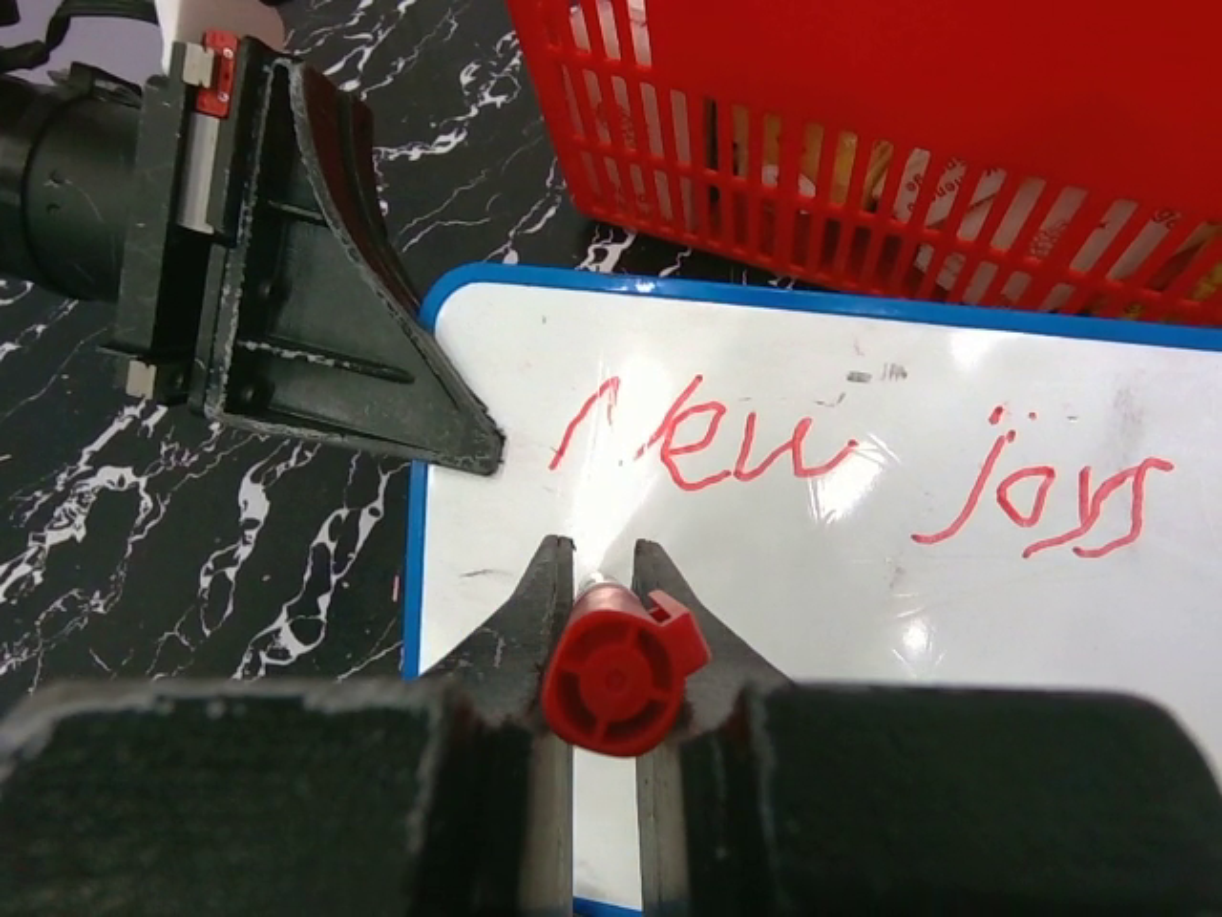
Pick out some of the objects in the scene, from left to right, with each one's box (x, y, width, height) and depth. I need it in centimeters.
1. whiteboard with blue frame: [405, 266, 817, 641]; 21.5 cm
2. red plastic basket: [510, 0, 712, 325]; 27.6 cm

